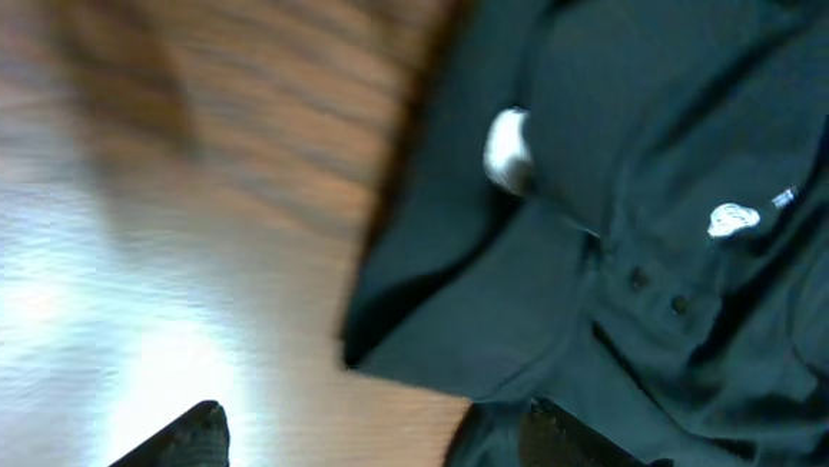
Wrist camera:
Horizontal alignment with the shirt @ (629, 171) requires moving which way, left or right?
Going by the photo, right.
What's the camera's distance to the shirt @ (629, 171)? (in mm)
209mm.
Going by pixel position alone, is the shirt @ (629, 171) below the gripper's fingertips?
No.
